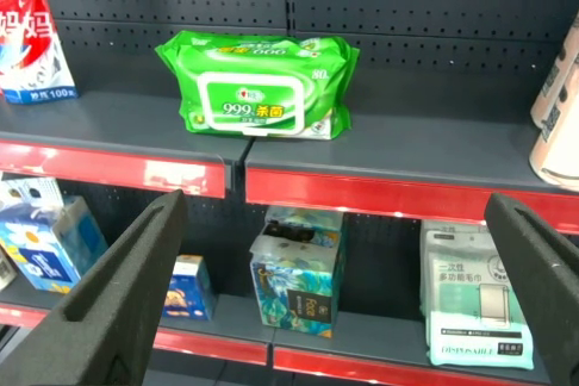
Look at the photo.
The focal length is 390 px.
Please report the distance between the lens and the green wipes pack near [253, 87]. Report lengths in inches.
around 16.4 in
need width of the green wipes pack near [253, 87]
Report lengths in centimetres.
around 11.1 cm
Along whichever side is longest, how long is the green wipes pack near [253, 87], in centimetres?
around 18.3 cm
